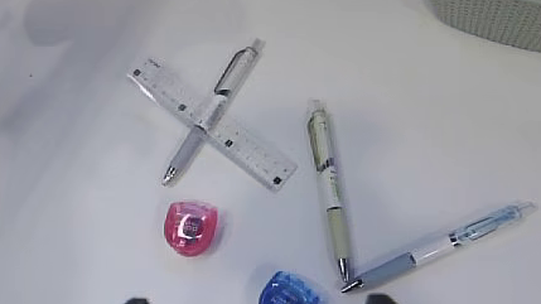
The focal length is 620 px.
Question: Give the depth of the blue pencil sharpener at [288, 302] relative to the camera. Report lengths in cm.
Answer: 43.2cm

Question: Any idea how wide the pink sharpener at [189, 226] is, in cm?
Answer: 3.8cm

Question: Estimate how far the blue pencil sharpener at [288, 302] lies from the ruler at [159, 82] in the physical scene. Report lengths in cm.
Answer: 21.4cm

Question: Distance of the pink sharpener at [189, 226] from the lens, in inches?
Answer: 18.2in

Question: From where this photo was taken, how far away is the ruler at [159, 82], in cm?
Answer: 51.7cm

